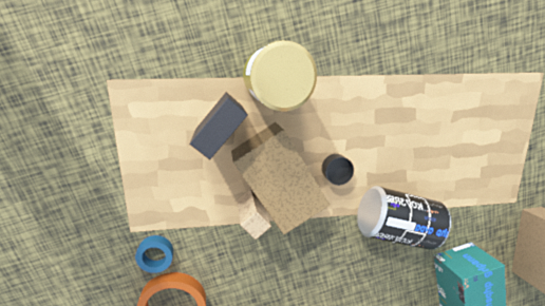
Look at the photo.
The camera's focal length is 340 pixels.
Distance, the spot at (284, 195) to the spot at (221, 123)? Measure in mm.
around 129 mm

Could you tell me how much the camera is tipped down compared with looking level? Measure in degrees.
around 75°

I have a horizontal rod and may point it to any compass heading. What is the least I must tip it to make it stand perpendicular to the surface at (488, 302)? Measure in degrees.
around 90°

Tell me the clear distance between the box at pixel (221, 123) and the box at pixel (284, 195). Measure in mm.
around 28 mm

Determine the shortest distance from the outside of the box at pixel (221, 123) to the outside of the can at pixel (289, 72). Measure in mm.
around 18 mm

